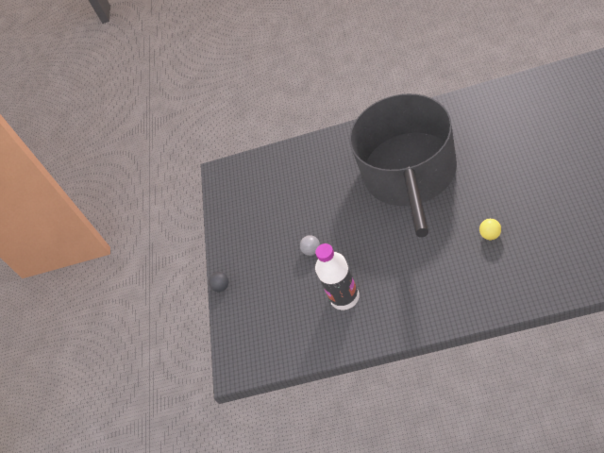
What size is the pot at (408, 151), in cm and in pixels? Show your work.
True span ≈ 22.9 cm
Endpoints: (363, 110), (447, 186)
Span in pixels = √((447 − 363)² + (186 − 110)²) = 113 px
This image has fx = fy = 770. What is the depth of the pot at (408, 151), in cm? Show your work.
Distance = focal length × true span / span in pixels = 770 × 22.9 / 113 = 156.0 cm
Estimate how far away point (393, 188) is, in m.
1.501
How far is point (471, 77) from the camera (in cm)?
292.7
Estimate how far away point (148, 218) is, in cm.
295.6
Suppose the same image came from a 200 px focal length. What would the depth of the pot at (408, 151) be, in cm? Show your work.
Distance = focal length × true span / span in pixels = 200 × 22.9 / 113 = 40.5 cm
